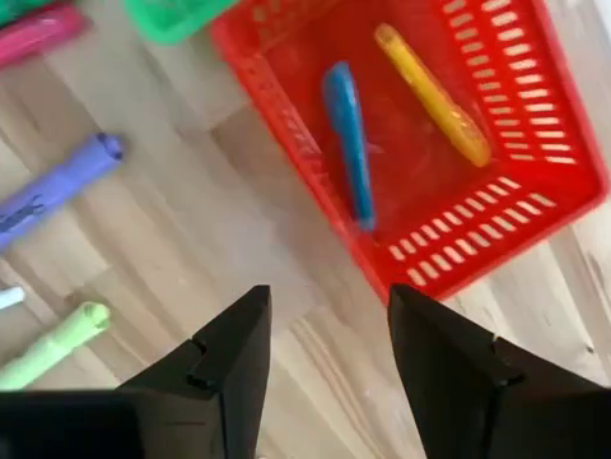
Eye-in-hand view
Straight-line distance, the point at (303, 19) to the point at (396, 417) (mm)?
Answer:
About 257 mm
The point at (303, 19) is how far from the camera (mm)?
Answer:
About 199 mm
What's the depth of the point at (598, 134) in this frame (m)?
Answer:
About 0.244 m
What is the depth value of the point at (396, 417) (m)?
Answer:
About 0.288 m
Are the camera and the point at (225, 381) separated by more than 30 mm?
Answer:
Yes
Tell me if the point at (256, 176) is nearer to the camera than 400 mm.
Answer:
Yes
